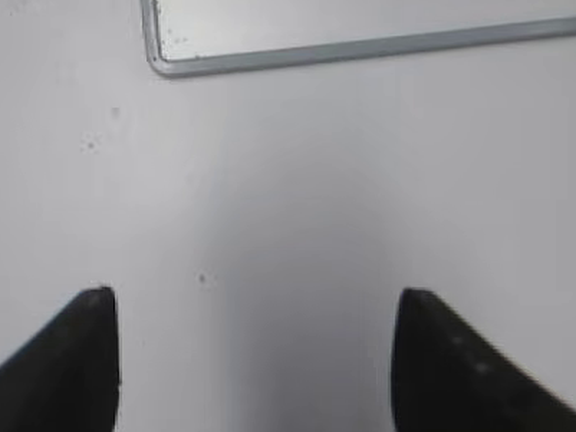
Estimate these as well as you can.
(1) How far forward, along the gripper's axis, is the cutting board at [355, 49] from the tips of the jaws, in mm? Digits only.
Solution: 250
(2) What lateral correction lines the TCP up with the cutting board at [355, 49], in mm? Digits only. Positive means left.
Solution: -53
